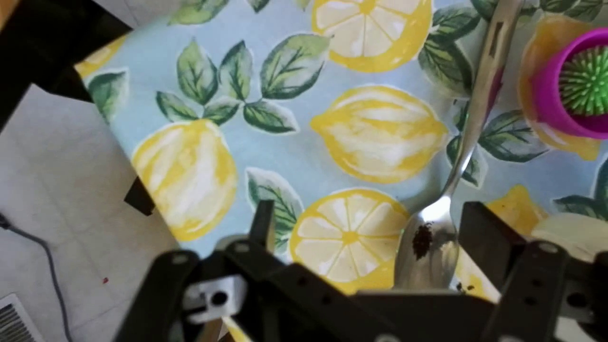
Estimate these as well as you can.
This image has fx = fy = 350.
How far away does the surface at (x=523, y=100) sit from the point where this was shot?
around 22.4cm
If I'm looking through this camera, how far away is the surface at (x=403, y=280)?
around 22.4cm
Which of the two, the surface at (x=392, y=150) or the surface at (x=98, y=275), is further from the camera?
the surface at (x=98, y=275)
